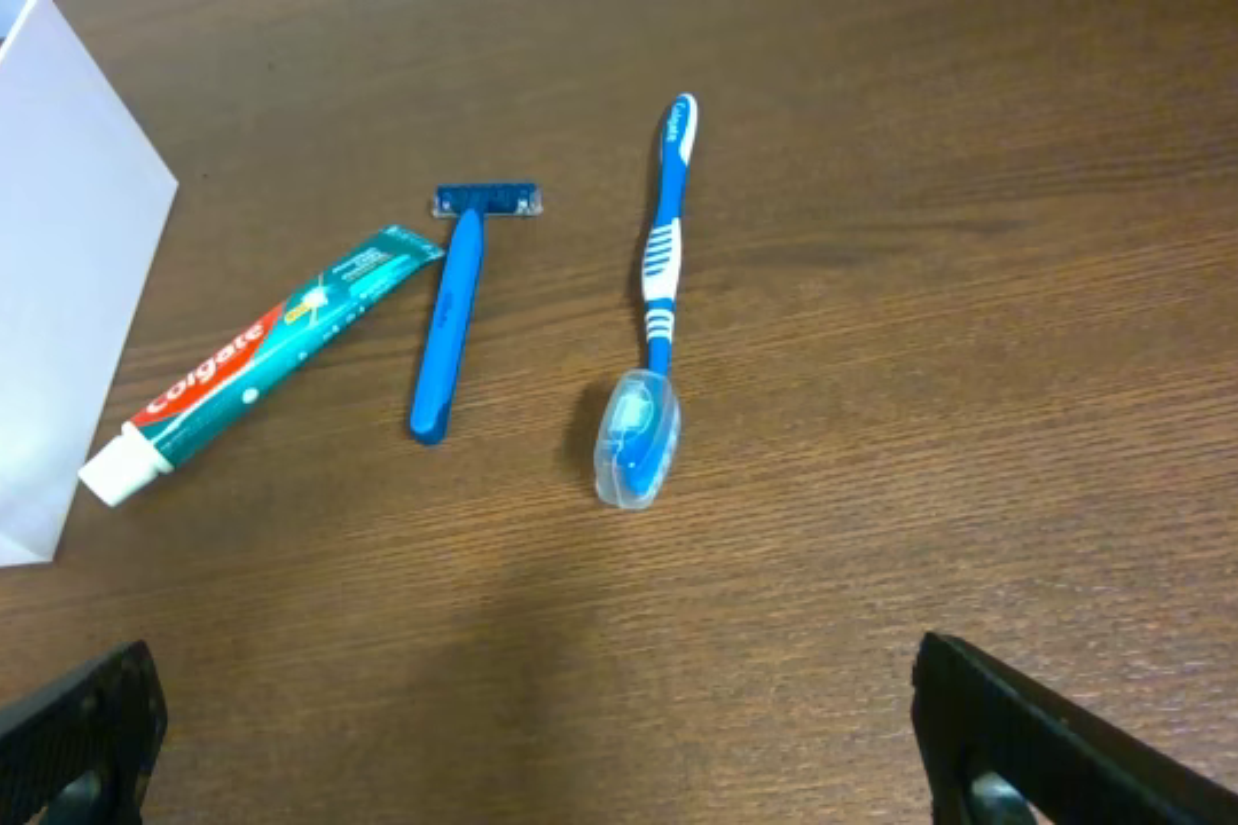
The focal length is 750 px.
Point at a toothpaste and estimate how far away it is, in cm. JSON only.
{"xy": [186, 415], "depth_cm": 24.3}
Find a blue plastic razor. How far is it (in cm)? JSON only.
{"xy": [466, 202], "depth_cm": 29.5}
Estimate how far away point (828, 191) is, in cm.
27.2
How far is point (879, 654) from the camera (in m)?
0.183
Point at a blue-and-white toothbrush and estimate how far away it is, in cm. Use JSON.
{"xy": [633, 438], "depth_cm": 20.7}
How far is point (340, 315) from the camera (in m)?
0.265
